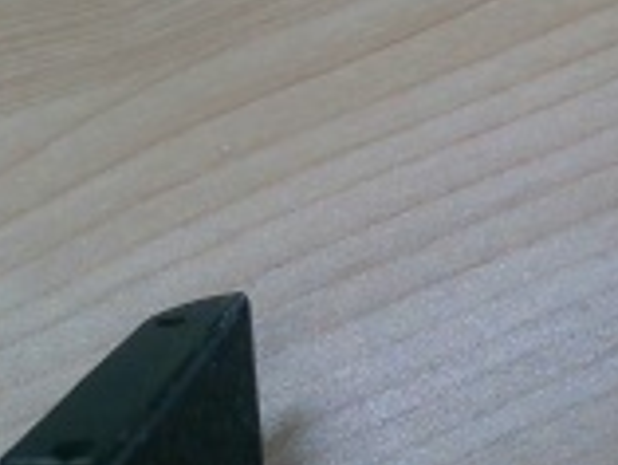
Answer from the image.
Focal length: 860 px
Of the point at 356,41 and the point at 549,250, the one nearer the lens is the point at 549,250.
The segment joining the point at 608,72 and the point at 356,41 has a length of 4.2 centimeters.
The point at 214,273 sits 12.6 centimeters from the camera.
